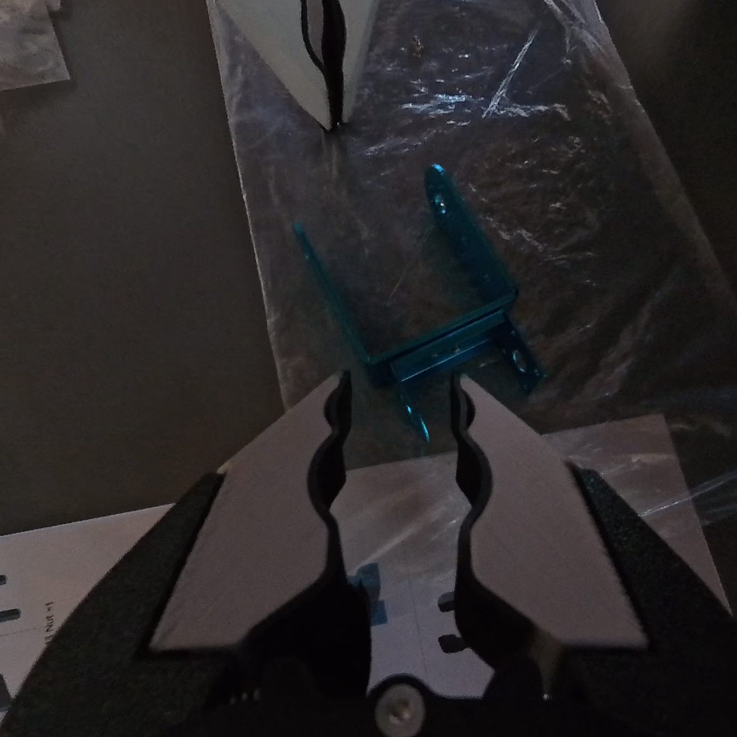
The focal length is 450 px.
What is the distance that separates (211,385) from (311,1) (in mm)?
191

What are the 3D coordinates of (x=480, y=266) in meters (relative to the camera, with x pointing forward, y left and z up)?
(0.165, -0.042, 0.035)

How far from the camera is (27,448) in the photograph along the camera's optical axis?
0.546 ft

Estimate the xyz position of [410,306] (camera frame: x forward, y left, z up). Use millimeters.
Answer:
(176, -18, 22)

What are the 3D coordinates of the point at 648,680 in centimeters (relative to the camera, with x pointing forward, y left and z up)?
(5.0, -3.6, -4.1)

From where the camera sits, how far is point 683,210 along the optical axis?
7.19 inches

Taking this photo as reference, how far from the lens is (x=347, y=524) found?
5.81 inches

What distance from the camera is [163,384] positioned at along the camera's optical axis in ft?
0.565

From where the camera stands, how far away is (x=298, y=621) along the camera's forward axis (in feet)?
0.208

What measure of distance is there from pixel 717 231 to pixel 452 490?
15.2 centimetres

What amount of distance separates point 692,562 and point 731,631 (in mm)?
100

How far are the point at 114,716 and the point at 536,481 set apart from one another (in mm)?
76

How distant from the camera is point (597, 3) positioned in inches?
8.90

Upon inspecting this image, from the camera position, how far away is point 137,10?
0.240m

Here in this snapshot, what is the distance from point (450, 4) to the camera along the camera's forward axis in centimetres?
23.1

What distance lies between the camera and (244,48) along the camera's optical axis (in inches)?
8.99
